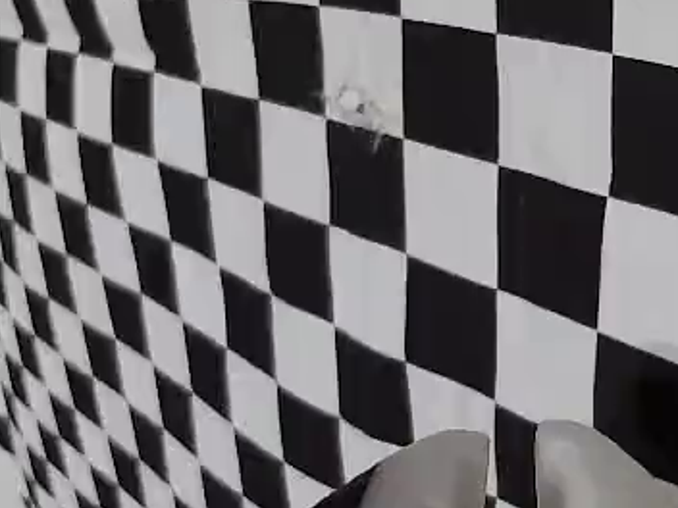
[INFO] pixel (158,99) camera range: 22 centimeters.
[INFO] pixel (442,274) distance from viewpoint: 17 centimeters.
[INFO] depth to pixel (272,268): 21 centimeters.
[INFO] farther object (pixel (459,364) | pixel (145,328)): Pixel (145,328).
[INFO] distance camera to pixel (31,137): 29 centimeters.
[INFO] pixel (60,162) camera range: 28 centimeters.
